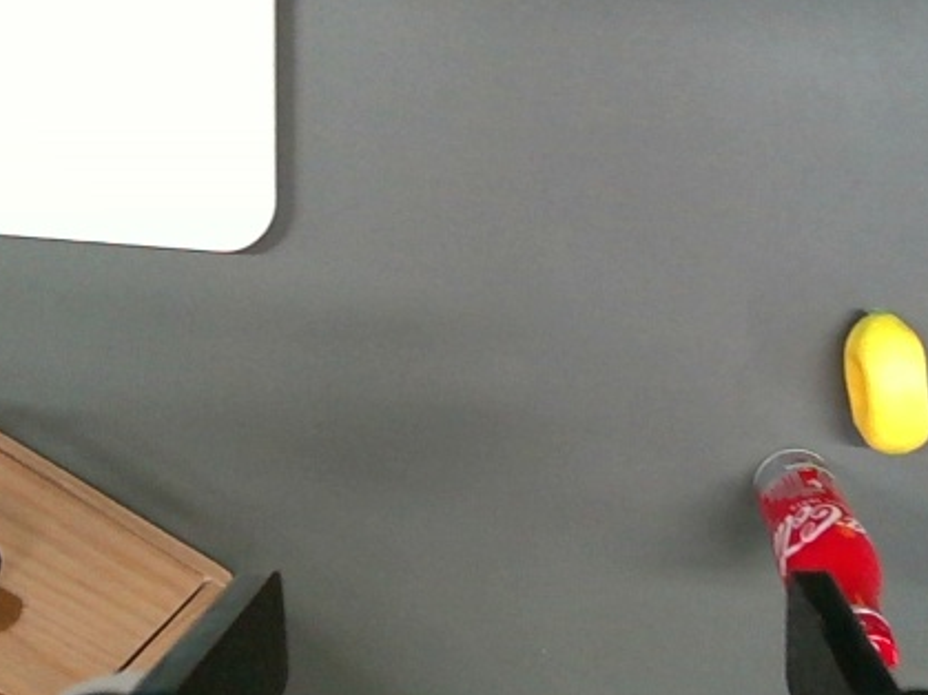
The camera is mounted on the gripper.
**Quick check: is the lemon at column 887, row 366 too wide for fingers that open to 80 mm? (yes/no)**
No

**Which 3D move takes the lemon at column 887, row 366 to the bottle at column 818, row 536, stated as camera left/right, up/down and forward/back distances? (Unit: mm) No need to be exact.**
Left: 52 mm, down: 85 mm, back: 44 mm

